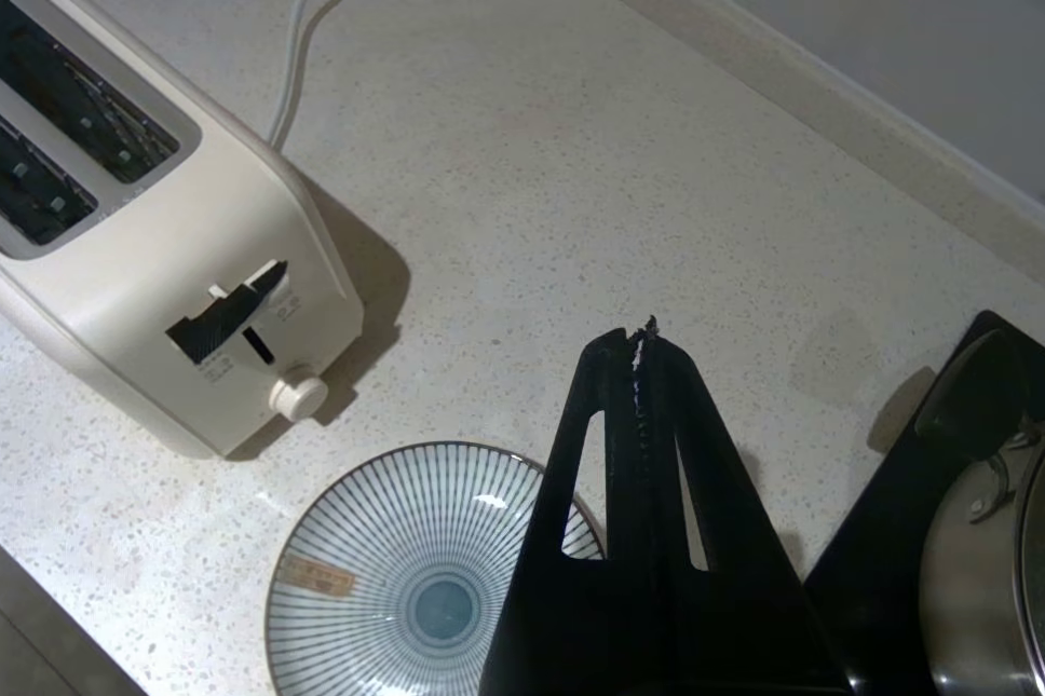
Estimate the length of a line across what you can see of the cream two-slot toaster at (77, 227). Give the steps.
Real span ≈ 12.7 cm
Endpoints: (6, 317), (191, 85)
Span in the image = √((191 − 6)² + (317 − 85)²) = 297 px
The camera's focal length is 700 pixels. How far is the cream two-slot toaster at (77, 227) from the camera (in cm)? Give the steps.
Distance = focal length × real span / span in the image = 700 × 12.7 / 297 = 29.9 cm
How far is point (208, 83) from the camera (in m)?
0.514
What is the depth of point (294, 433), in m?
0.425
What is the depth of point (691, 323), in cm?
48.2
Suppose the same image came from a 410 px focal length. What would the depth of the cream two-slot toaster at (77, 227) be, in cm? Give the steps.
Distance = focal length × real span / span in the image = 410 × 12.7 / 297 = 17.5 cm
